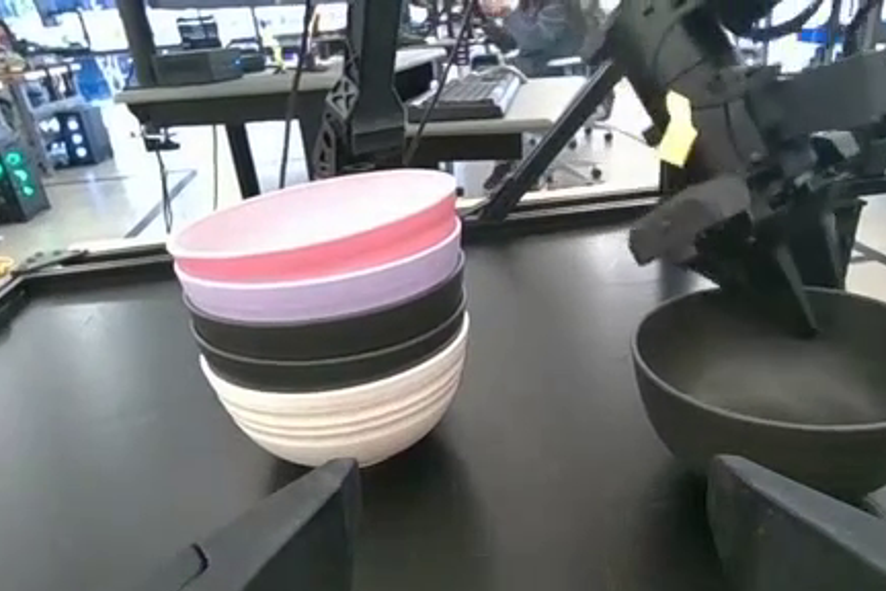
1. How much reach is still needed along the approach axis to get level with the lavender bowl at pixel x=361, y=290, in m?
0.189 m
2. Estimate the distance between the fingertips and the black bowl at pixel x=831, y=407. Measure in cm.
30.8 cm
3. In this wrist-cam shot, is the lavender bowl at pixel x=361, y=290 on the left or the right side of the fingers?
left
